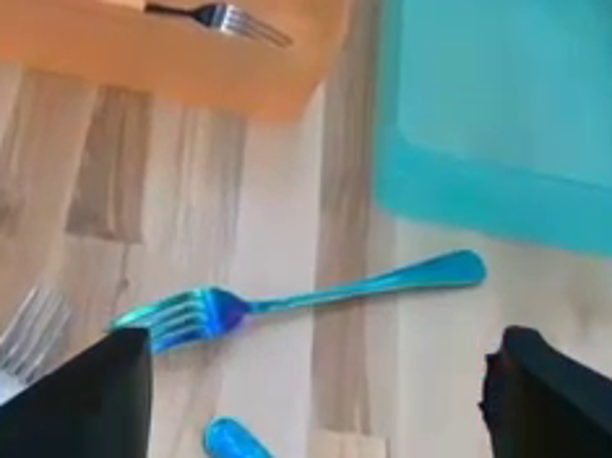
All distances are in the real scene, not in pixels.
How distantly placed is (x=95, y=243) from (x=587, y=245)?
0.886ft

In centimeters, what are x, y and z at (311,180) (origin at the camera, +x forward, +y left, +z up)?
(47.6, -0.2, 2.7)

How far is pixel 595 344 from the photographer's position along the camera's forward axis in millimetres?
463

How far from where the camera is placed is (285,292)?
435 millimetres

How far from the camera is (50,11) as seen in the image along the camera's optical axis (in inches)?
17.04

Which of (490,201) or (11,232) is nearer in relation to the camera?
(11,232)

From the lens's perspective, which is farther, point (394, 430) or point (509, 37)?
point (509, 37)

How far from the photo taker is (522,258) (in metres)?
0.48

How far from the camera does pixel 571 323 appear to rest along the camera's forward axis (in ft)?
1.53

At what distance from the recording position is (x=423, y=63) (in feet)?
1.79

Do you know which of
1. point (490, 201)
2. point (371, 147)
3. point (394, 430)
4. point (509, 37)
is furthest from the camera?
point (509, 37)

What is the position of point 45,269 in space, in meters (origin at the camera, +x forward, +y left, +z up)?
(0.411, 0.130, -0.020)

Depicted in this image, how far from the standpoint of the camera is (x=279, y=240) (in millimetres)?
452

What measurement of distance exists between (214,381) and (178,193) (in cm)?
10.7

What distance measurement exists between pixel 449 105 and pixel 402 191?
0.321ft

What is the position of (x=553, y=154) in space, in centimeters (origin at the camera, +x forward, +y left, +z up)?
(52.6, -14.9, 4.5)

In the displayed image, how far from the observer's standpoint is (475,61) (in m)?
0.56

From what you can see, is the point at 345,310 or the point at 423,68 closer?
the point at 345,310

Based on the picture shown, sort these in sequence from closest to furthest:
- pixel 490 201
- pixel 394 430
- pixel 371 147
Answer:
pixel 394 430
pixel 490 201
pixel 371 147

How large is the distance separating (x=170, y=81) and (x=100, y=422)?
40.9cm

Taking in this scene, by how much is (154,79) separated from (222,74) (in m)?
0.04

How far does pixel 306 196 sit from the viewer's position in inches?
18.50

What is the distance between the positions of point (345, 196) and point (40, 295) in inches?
6.90
